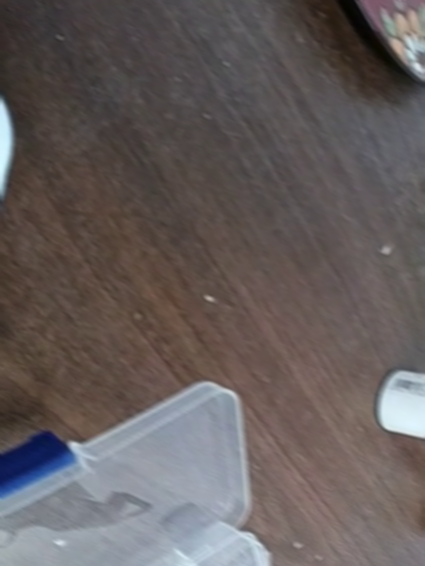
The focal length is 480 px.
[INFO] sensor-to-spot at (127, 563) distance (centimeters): 14.5
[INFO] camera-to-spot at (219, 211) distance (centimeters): 16.9
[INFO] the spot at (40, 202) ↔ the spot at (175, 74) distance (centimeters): 6.8
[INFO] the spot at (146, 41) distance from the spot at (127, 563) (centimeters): 18.1
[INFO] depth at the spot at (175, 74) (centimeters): 15.6
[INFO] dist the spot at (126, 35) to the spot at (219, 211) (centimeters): 7.0
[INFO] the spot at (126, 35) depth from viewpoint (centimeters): 14.4
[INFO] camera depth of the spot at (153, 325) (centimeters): 15.4
